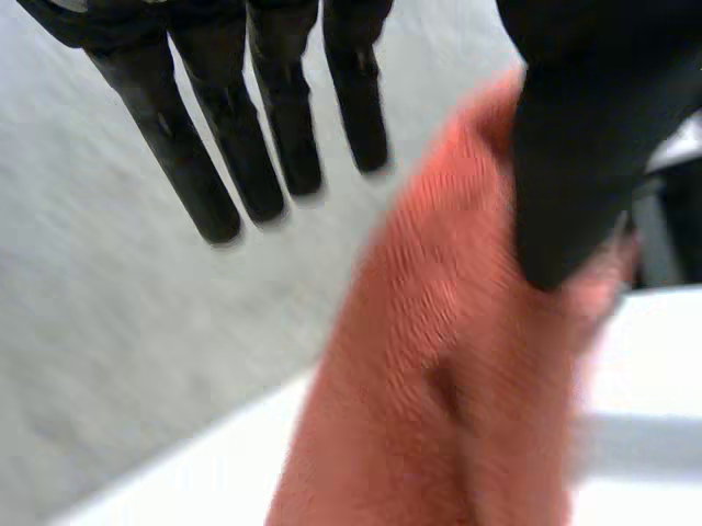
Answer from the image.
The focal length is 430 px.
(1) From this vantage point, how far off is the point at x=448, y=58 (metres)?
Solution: Roughly 1.277 m.
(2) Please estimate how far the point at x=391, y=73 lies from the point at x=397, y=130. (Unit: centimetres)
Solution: Roughly 15.4 cm.
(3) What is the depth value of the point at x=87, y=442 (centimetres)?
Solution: Roughly 53.2 cm.
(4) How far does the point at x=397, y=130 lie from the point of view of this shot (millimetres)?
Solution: Roughly 1054 mm.
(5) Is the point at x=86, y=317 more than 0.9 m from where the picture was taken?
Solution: Nope.
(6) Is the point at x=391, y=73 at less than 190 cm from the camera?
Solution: Yep.
